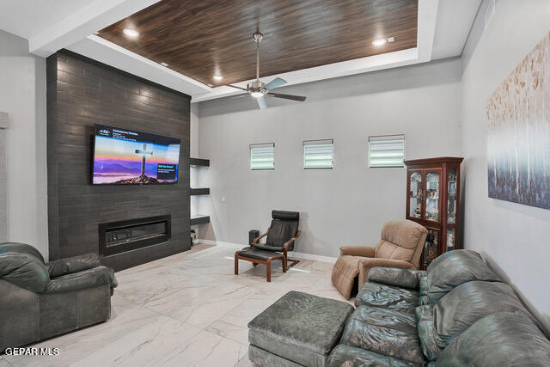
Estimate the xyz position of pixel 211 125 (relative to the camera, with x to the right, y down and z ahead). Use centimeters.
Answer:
(-150, -137, 639)

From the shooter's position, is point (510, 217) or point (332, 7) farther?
point (332, 7)

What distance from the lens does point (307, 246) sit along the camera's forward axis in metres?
5.27

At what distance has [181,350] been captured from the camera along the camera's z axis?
244 cm

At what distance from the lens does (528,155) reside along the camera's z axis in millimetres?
1545

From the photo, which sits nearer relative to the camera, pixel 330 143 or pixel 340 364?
pixel 340 364

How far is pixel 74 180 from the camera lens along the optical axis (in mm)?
3939

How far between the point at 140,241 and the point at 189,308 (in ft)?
7.20

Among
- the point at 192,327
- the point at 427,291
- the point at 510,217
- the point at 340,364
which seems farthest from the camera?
the point at 192,327

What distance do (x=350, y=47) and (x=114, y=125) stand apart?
3.93 m

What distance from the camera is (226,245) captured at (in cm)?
621

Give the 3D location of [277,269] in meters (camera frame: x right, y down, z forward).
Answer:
(0.04, 1.50, 4.72)

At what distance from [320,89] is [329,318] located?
4.13 m

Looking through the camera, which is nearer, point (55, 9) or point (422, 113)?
point (55, 9)

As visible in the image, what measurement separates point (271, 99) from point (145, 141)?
256cm

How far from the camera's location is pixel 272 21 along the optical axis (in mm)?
3334

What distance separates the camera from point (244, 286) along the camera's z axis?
3926 mm

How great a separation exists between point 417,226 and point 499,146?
5.25 feet

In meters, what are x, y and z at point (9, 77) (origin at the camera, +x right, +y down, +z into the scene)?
(-3.45, -1.37, 3.50)

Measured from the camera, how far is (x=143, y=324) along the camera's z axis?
287 cm

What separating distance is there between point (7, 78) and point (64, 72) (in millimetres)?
626

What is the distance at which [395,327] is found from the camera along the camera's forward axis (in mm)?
1953

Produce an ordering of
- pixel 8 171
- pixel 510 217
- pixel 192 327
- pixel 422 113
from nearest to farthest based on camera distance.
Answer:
pixel 510 217
pixel 192 327
pixel 8 171
pixel 422 113
